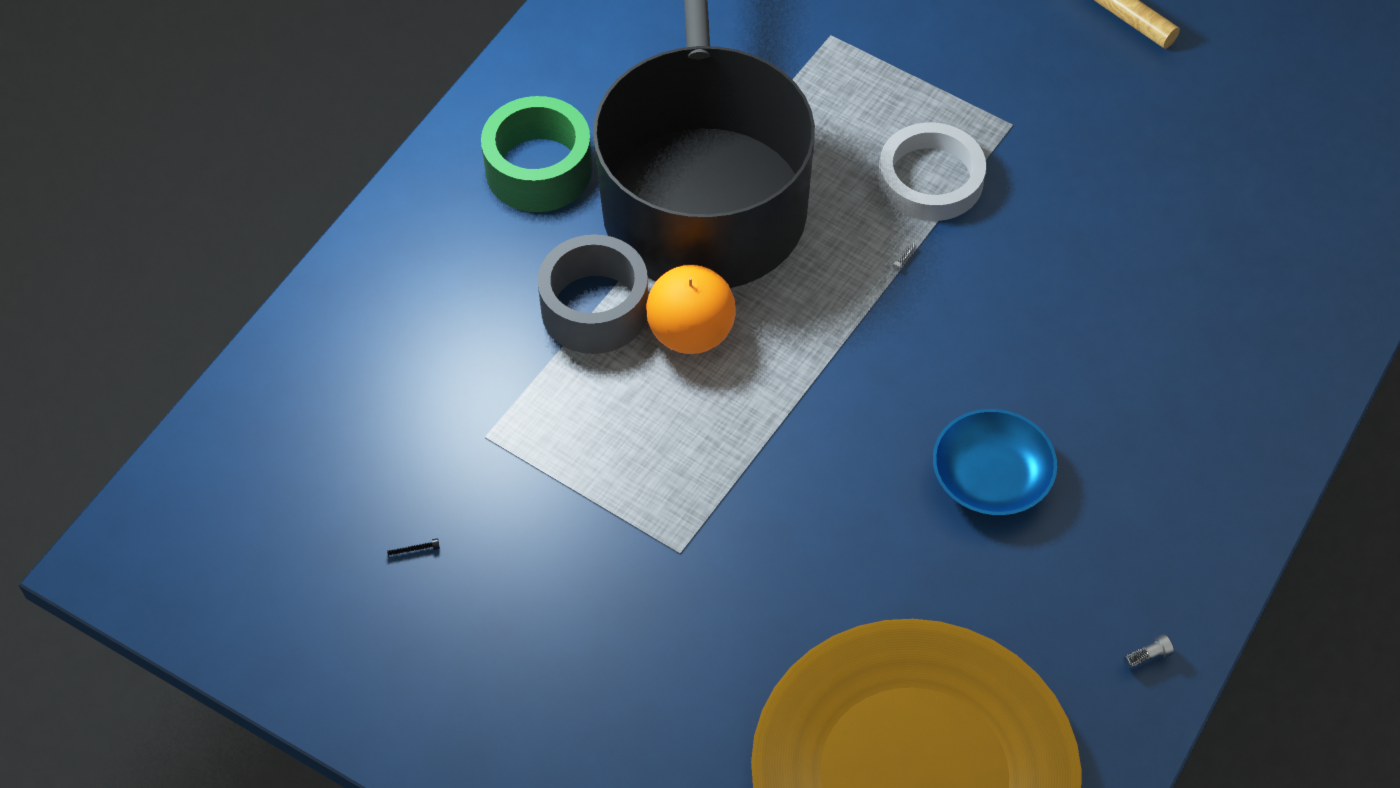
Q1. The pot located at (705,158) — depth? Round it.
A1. 207 centimetres

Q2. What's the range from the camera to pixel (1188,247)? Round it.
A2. 201 centimetres

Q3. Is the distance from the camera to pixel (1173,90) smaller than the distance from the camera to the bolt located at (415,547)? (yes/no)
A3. no

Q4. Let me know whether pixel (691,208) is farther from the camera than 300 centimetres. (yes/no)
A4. no

